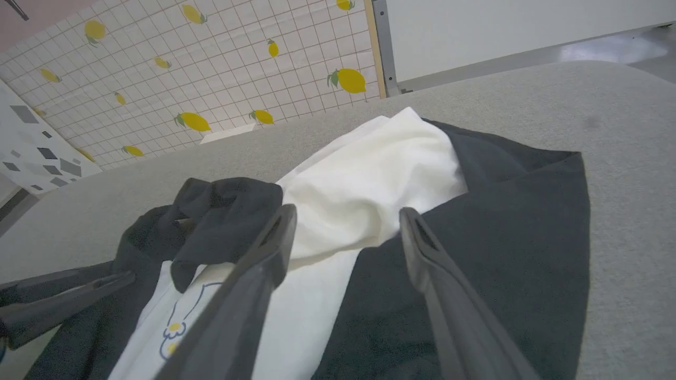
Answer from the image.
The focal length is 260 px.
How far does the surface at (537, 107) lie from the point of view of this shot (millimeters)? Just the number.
269
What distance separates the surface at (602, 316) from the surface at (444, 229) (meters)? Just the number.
0.093
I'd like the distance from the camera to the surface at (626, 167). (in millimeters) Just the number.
190
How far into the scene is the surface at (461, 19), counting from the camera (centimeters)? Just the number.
86.9
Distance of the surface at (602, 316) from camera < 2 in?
no
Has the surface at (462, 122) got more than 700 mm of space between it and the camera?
no
